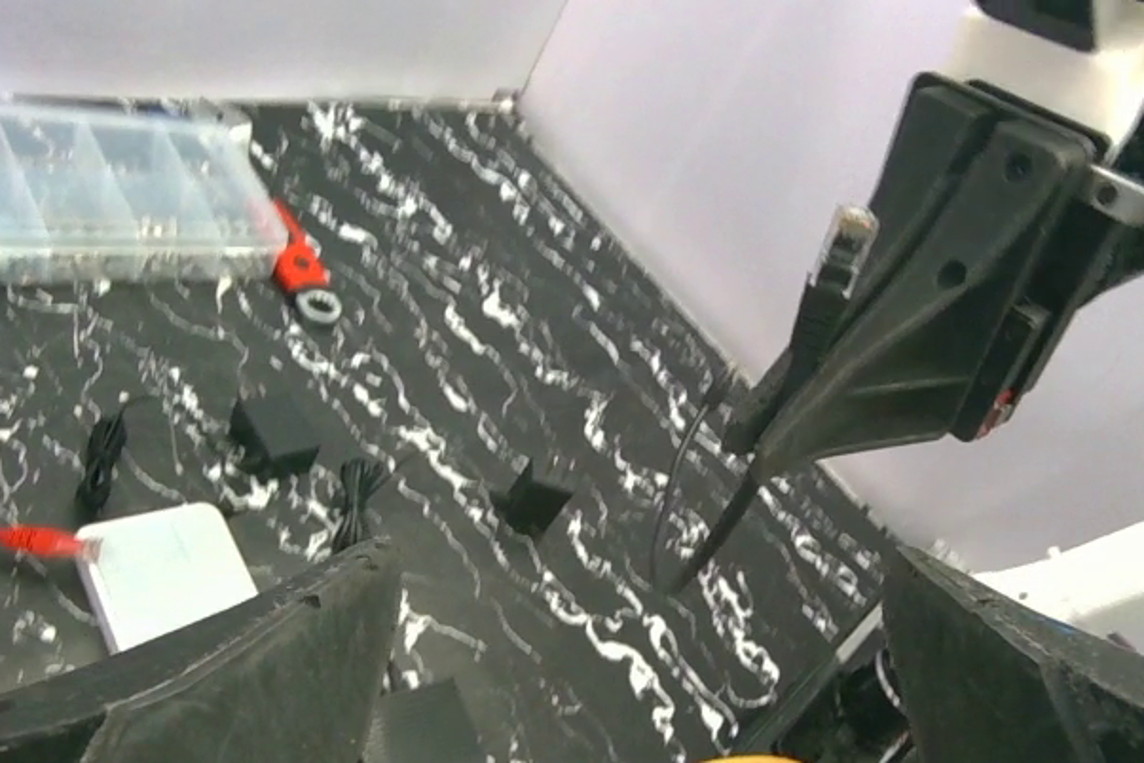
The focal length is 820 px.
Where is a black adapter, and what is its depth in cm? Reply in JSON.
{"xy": [272, 431], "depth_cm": 51.5}
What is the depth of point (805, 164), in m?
0.846
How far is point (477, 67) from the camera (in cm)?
94.5
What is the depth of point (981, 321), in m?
0.252
